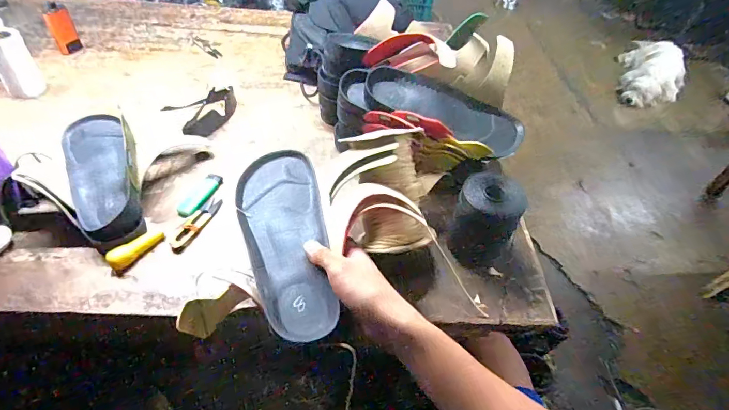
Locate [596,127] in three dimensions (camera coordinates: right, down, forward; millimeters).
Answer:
(1051, -352, 1838)

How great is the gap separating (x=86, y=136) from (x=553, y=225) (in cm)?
137.4

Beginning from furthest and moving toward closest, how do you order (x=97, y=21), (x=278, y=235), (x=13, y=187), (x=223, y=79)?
1. (x=97, y=21)
2. (x=223, y=79)
3. (x=13, y=187)
4. (x=278, y=235)

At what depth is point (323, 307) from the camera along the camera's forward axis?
0.416 metres

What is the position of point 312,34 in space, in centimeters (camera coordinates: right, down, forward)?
(-9.9, -32.2, 76.8)

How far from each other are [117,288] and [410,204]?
0.362 m

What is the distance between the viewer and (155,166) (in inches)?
24.33

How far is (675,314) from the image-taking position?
4.191ft

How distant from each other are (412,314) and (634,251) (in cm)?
138.5

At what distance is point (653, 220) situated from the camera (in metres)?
1.505

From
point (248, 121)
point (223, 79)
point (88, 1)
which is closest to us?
point (248, 121)

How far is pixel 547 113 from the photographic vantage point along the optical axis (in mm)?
1996

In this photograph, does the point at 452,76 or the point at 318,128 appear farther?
the point at 318,128

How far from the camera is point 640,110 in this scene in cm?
199.2

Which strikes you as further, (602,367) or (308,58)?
(602,367)

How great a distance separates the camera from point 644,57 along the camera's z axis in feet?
6.824

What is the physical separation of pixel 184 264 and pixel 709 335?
1.497 m

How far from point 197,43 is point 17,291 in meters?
0.614

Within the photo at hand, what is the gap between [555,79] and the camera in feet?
6.848

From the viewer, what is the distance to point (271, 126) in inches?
28.10

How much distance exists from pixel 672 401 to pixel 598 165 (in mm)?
912

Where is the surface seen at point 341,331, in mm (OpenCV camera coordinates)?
(-37, 202, 650)

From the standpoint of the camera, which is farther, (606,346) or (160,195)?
(606,346)
